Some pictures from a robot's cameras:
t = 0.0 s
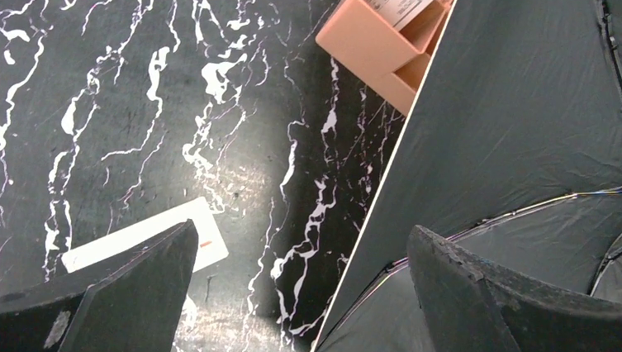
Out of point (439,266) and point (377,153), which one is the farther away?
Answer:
point (377,153)
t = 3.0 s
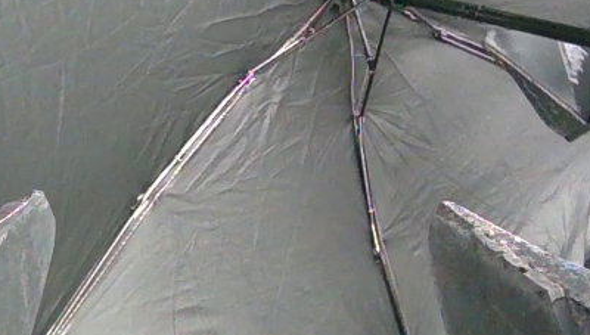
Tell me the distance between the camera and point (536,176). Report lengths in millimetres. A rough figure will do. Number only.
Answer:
690
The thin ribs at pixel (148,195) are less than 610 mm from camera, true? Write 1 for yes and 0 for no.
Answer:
1
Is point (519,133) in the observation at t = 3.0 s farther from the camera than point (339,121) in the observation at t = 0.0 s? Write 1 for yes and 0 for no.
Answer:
1
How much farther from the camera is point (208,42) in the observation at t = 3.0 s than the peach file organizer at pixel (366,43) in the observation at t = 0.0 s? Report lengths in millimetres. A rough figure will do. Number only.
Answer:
75
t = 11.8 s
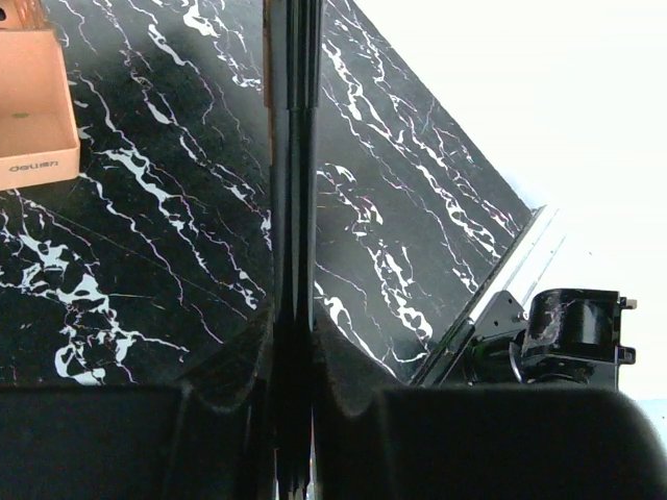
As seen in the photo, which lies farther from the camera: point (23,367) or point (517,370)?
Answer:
point (517,370)
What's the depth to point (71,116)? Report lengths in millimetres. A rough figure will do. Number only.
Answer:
303
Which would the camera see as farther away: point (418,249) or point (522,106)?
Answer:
point (522,106)
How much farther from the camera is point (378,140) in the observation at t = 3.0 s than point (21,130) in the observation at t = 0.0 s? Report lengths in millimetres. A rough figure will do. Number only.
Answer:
275
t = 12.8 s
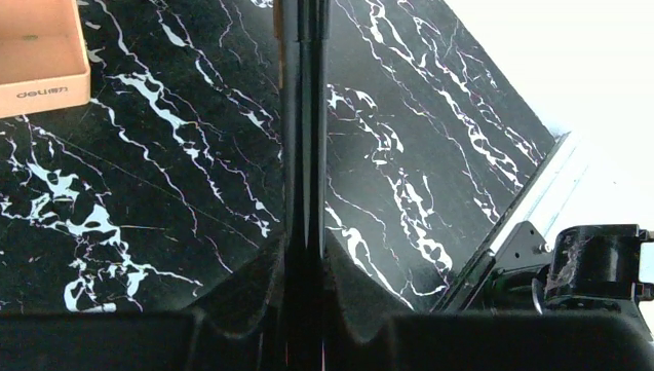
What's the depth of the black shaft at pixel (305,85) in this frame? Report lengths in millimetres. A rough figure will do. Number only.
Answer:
101
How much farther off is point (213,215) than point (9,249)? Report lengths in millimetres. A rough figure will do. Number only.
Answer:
69
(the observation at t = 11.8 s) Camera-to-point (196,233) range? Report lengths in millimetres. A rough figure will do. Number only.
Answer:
376
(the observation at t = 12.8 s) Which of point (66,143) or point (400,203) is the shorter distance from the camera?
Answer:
point (66,143)
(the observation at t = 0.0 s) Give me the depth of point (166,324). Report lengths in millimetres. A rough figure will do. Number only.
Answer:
115
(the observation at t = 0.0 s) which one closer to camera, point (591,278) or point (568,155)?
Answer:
point (568,155)
